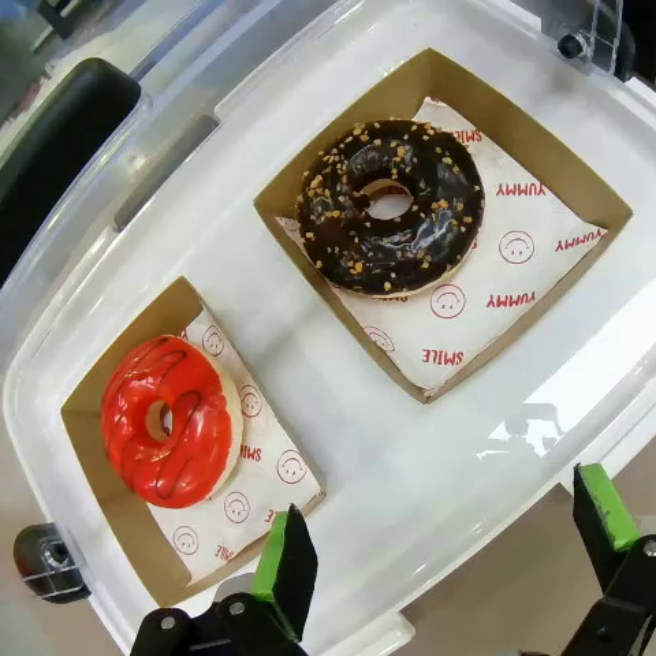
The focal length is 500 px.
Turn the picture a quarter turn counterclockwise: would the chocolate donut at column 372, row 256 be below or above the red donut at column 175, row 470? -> above
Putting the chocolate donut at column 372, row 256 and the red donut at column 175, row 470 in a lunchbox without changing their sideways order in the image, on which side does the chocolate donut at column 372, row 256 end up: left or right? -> right
